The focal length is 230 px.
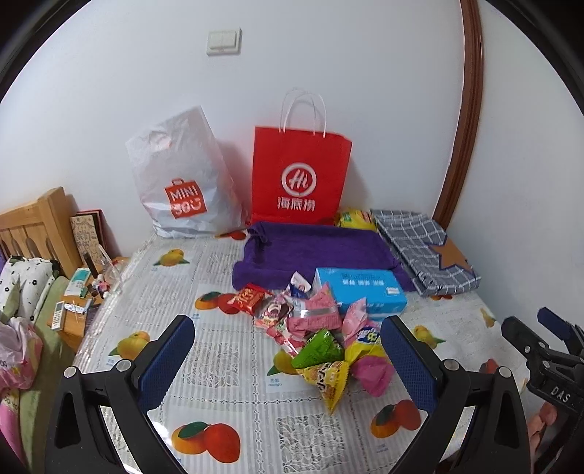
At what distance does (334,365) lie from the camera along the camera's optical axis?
8.85 inches

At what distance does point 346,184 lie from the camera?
25.54 inches

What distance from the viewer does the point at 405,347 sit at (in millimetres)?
80

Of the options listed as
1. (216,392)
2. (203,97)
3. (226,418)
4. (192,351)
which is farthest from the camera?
(203,97)

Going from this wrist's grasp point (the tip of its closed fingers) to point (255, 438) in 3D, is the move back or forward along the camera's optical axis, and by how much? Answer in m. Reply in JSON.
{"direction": "forward", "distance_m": 0.062}

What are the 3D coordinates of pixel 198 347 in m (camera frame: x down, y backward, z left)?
(0.139, -0.293, 0.133)

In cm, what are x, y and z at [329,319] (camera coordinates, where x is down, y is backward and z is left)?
(9.0, -29.5, -5.7)

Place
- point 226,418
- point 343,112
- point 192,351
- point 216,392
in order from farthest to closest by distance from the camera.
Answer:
point 343,112
point 192,351
point 216,392
point 226,418

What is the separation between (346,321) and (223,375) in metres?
0.186

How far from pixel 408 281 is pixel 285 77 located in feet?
1.922

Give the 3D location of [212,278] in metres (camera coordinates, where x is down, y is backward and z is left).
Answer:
(0.048, -0.424, 0.149)

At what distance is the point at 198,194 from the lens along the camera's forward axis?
47.5 centimetres

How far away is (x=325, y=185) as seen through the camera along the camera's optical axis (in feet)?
1.739

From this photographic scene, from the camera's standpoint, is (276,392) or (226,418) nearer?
(226,418)

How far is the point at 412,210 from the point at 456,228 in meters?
0.192

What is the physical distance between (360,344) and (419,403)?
217 millimetres

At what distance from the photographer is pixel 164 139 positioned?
0.360 metres

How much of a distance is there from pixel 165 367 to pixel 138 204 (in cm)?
72.6

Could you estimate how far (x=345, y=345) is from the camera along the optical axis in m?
0.281

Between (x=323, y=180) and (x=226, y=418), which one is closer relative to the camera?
(x=226, y=418)

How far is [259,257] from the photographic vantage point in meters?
0.467

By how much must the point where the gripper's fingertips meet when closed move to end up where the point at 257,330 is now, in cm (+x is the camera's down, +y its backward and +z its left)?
(8.5, -20.6, 4.7)

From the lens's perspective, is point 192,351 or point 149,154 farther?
point 149,154

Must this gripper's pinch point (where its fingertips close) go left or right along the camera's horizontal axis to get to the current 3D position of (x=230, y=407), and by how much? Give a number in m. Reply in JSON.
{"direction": "left", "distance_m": 0.070}

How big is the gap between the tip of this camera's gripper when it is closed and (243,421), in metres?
0.190

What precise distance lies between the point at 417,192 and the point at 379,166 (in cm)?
19.6

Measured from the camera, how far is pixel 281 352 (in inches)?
11.99
